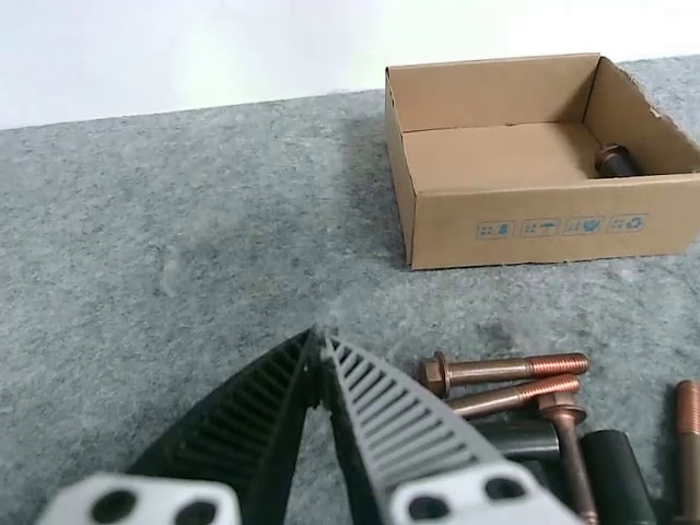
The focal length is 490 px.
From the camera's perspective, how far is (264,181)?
0.34 meters

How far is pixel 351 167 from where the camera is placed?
34.4cm

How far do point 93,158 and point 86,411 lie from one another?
22.3 cm

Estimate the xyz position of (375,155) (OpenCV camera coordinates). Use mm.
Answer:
(19, -77, 354)

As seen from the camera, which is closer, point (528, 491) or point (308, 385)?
point (528, 491)

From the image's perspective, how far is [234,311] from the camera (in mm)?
258

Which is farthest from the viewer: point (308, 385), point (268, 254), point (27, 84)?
point (27, 84)

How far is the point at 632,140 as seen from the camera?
31.0 centimetres

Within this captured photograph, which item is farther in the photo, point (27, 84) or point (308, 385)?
point (27, 84)

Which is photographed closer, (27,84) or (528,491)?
(528,491)

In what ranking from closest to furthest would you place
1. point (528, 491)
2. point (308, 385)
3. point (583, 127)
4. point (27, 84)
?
point (528, 491) → point (308, 385) → point (583, 127) → point (27, 84)

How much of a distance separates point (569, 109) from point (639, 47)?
13.9 cm

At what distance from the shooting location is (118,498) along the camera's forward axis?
7.1 cm

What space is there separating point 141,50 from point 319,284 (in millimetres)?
258

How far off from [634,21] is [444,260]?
315 mm

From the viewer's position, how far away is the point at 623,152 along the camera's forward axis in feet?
1.01

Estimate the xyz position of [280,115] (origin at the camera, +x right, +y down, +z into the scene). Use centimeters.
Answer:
(-5.7, -12.1, 40.4)

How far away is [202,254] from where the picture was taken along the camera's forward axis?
0.954 feet

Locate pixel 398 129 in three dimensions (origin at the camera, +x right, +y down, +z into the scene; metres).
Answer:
(0.028, -0.078, 0.287)

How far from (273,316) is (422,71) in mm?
197

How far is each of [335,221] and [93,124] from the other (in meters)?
0.25

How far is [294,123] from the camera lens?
15.50 inches

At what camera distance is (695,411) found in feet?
0.64
